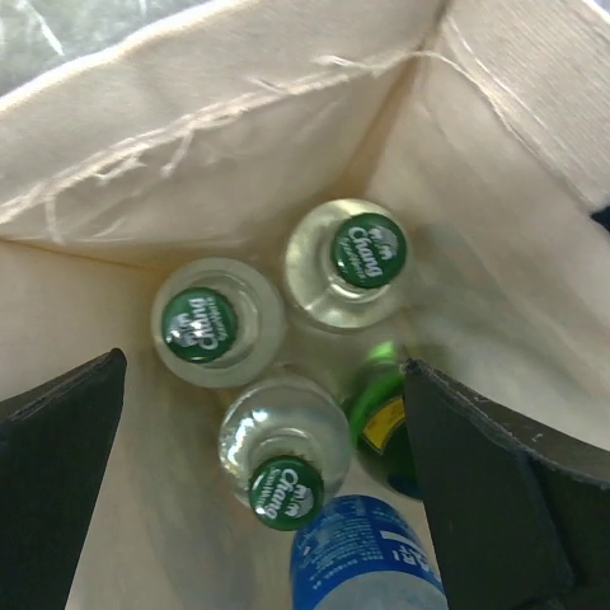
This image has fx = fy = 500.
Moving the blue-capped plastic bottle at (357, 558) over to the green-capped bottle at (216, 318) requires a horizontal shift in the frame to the left.
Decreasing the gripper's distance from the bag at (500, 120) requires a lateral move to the right.
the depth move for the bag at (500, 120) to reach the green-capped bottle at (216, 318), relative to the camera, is farther
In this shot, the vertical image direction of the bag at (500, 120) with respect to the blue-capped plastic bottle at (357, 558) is up.
